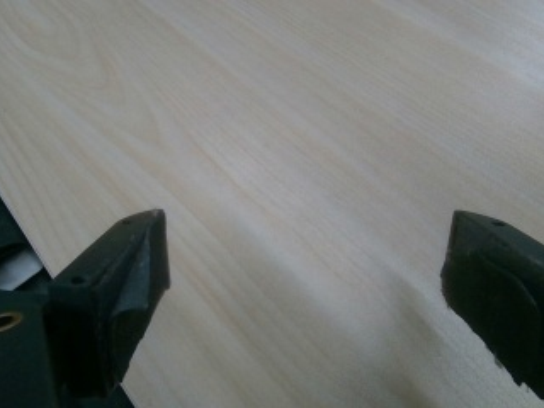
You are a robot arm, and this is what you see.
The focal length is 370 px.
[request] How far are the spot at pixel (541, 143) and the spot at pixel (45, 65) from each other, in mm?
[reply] approx. 231 millimeters
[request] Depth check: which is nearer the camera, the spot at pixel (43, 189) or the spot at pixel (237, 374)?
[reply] the spot at pixel (237, 374)
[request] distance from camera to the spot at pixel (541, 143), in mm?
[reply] approx. 144 millimeters
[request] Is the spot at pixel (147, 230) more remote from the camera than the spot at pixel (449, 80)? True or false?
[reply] false
